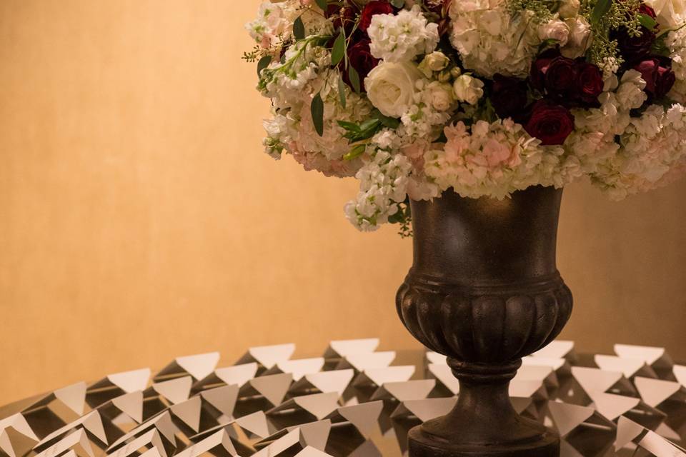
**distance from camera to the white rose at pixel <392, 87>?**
approx. 154 cm

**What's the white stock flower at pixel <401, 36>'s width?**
approx. 8 cm

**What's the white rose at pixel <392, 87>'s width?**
approx. 6 cm

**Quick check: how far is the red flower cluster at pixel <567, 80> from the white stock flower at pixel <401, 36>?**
approx. 19 cm

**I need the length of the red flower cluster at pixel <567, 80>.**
approx. 8 cm

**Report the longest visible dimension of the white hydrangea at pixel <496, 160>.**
approx. 17 cm

